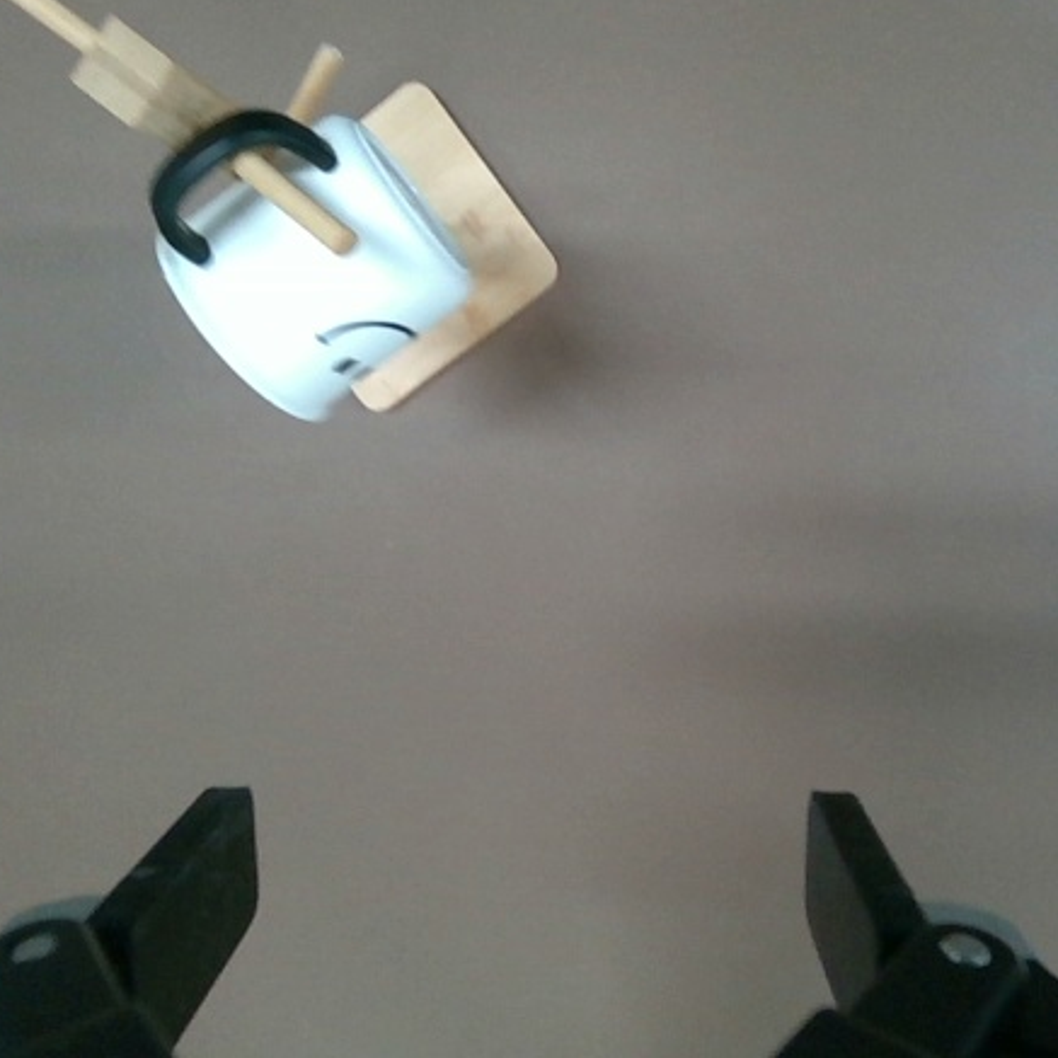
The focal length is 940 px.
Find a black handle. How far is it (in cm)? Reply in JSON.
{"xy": [240, 131], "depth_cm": 30.4}
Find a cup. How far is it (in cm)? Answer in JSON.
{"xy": [301, 318], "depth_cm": 33.3}
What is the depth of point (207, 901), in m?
0.13
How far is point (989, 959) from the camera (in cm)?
10.3
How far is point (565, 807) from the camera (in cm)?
65.3
